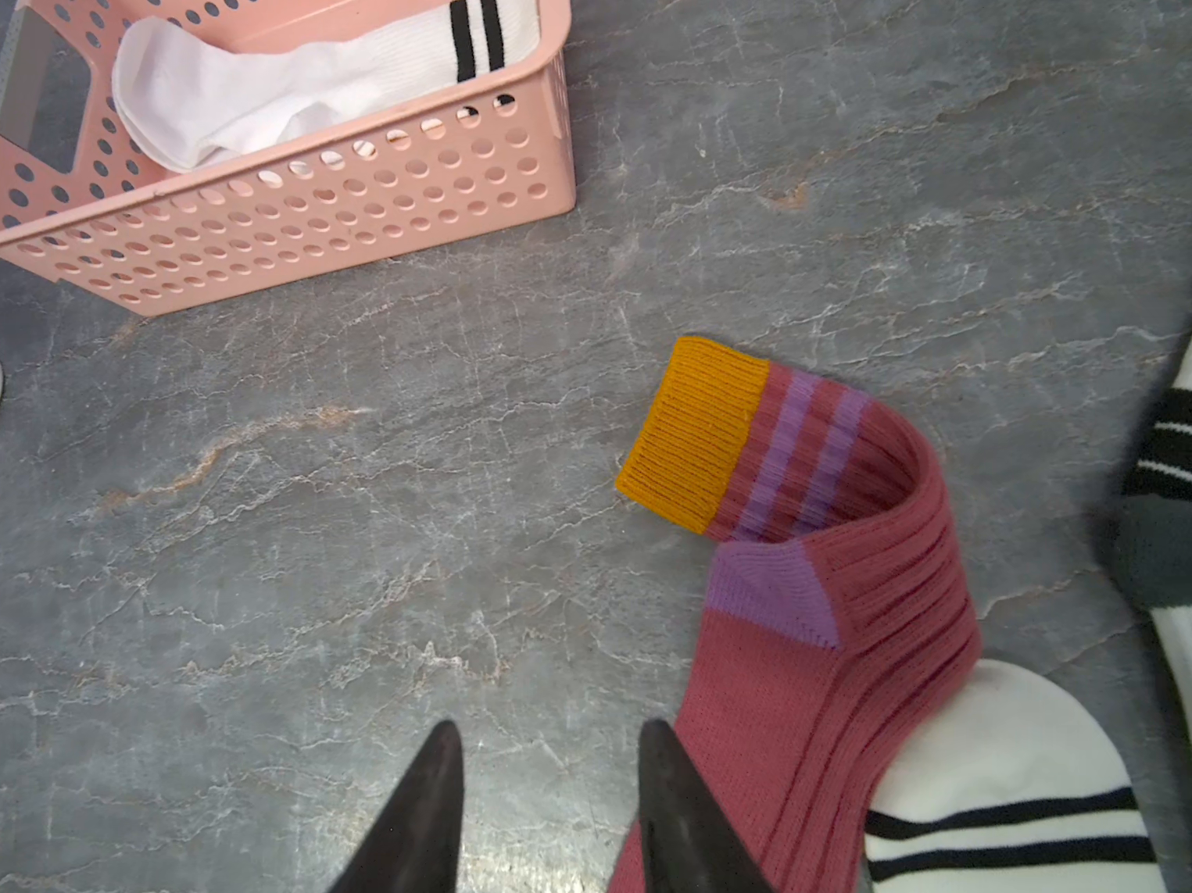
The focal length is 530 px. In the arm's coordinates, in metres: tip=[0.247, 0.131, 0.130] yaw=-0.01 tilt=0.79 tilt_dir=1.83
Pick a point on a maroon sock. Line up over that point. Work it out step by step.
Maroon sock: pixel (839, 648)
Spot straight below the gripper: (624, 687)
Offset right in the picture ≈ 0.075 m
Offset up in the picture ≈ 0.016 m
Picture right, in the arm's axes = (cos(yaw), sin(yaw)) = (cos(-0.01), sin(-0.01)) = (1.000, -0.010)
Picture up, in the arm's axes = (-sin(yaw), cos(yaw)) = (0.010, 1.000)
Move = offset right × picture right + offset up × picture up = 0.075 × (1.000, -0.010) + 0.016 × (0.010, 1.000) = (0.075, 0.015) m
Target = tip + move = (0.247, 0.131) + (0.075, 0.015) = (0.322, 0.146) m
Distance to move = √(0.075² + 0.015²) = 0.076 m
Lined up already (within 0.02 m)? 0.076 ≥ 0.02, so no
